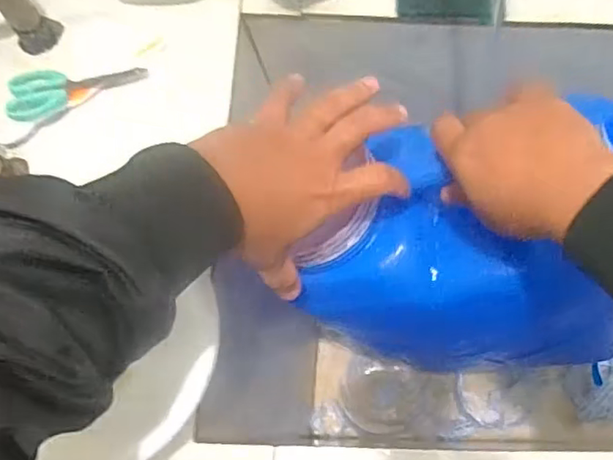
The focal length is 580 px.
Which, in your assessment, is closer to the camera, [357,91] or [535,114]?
[535,114]

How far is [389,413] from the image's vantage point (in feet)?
2.737

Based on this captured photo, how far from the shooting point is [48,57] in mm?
649

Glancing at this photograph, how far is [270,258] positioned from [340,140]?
9.7 cm

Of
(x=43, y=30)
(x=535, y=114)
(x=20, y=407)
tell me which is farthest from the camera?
(x=43, y=30)

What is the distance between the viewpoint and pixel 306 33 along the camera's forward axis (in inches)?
24.84

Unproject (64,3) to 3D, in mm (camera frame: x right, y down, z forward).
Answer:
(-234, -219, 661)

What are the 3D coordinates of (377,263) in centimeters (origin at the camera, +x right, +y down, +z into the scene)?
(6.2, 2.9, 49.5)

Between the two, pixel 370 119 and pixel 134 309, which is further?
pixel 370 119

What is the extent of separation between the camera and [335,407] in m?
0.829

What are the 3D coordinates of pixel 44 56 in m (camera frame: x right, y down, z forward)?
(-0.251, -0.164, 0.646)

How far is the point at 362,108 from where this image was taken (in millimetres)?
425

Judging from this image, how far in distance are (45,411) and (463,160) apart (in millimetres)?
281

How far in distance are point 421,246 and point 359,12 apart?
0.252 m

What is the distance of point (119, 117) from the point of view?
645 millimetres

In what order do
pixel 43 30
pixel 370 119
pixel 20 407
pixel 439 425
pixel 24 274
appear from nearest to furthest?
pixel 20 407 → pixel 24 274 → pixel 370 119 → pixel 43 30 → pixel 439 425

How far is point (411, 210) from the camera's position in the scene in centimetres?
48.9

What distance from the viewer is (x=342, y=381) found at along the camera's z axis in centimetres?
85.5

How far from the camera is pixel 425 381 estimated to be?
0.832 m

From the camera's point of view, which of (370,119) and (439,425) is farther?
(439,425)

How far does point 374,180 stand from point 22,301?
0.780ft

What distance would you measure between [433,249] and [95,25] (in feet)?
1.387

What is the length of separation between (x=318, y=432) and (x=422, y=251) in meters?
0.449
